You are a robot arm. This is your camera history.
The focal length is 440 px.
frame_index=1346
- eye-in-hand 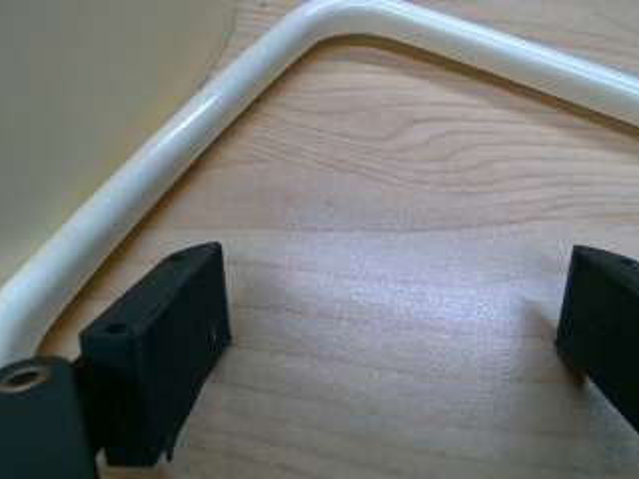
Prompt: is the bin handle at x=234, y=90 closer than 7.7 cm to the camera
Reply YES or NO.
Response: NO.

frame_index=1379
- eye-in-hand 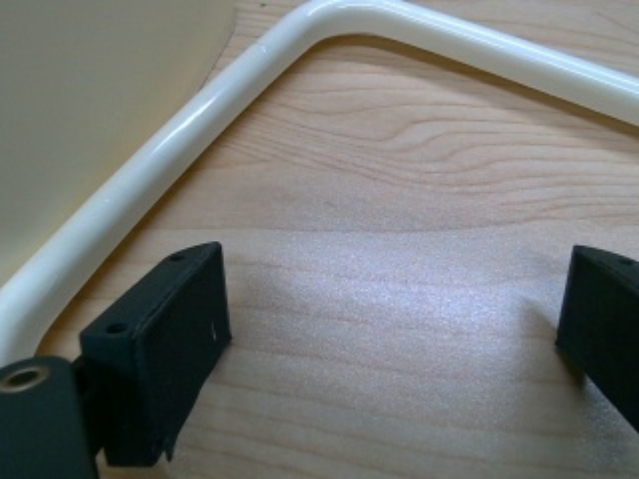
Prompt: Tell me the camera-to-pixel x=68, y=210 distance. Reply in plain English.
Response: 11.8 cm.

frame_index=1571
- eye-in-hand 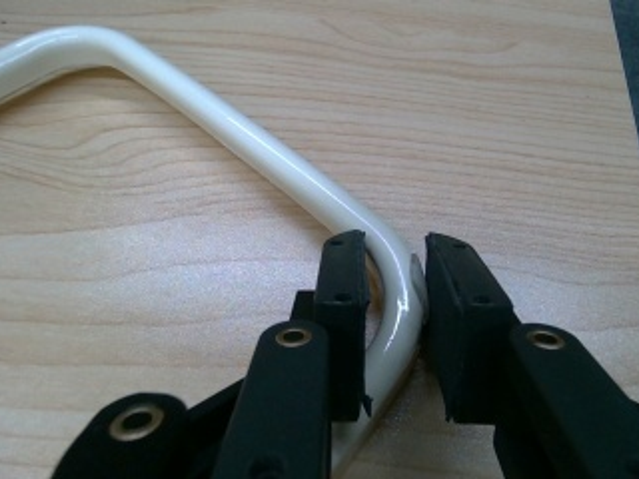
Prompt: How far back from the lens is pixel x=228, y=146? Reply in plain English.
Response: Somewhere near 13.1 cm.

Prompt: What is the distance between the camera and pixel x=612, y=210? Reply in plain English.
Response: 12.3 cm from the camera.

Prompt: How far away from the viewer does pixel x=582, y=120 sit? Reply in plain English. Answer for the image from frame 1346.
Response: I'd say 12.8 cm.

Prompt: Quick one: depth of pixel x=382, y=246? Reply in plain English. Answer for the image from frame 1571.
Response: Roughly 9.1 cm from the viewpoint.

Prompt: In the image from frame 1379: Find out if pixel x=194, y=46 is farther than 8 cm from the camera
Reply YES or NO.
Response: YES.

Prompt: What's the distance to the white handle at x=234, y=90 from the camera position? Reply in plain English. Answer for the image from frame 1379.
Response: Its depth is about 13.2 cm.

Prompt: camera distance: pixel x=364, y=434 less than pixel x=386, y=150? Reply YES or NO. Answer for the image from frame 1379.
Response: YES.

